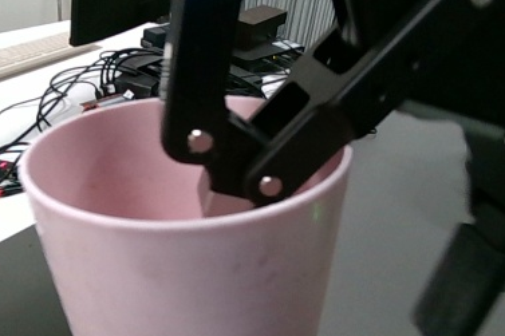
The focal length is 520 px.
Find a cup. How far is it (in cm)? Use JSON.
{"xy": [194, 311], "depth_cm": 9.1}
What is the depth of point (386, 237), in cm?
79.1
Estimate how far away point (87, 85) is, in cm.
109.9
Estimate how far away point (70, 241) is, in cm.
8.8
